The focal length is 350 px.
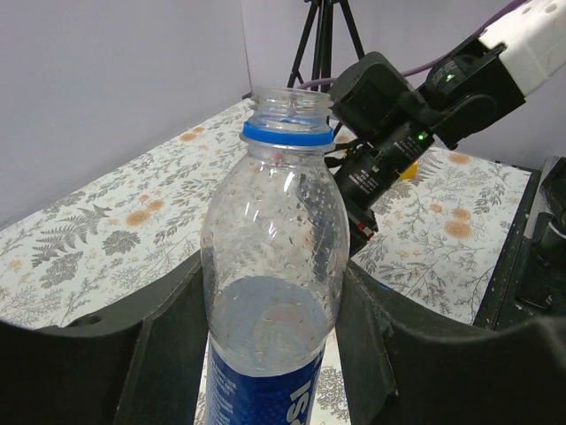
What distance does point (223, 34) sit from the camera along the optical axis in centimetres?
86.5

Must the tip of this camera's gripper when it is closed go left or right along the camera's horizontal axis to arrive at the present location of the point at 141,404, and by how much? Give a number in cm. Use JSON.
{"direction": "left", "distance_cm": 2.7}

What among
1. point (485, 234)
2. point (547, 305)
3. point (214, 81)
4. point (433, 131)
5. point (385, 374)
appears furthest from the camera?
point (214, 81)

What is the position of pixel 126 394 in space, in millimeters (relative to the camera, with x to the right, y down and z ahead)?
(-28, 34, 65)

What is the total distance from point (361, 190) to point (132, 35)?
59.3cm

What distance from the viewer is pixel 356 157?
37.5 centimetres

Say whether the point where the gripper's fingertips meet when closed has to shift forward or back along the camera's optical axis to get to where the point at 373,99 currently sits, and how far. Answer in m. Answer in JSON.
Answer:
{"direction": "forward", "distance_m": 0.182}

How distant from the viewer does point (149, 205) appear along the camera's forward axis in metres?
0.630

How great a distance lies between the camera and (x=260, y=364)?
0.119 meters

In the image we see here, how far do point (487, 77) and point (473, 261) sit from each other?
11.03 inches

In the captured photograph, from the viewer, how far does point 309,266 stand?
11.1cm

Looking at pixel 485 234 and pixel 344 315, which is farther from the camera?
pixel 485 234

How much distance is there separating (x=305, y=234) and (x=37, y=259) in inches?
22.94

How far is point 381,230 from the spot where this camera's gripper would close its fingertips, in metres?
0.430

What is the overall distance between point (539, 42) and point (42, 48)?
0.687m

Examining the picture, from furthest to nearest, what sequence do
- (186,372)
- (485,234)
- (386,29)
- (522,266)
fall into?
(386,29) → (485,234) → (522,266) → (186,372)

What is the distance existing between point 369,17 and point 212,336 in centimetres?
77.6

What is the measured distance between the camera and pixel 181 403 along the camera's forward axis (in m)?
0.100

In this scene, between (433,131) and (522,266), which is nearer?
(433,131)

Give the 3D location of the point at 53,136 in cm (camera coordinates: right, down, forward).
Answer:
(-41.0, -14.5, 63.2)

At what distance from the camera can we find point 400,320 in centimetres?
7.5

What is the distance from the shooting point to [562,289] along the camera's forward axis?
0.436 metres

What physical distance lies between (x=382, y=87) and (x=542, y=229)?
376mm

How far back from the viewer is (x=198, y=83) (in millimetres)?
856

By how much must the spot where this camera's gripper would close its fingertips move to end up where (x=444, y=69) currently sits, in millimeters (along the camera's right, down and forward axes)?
(160, -156, 175)

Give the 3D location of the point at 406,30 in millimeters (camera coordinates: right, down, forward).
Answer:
(261, -371, 689)
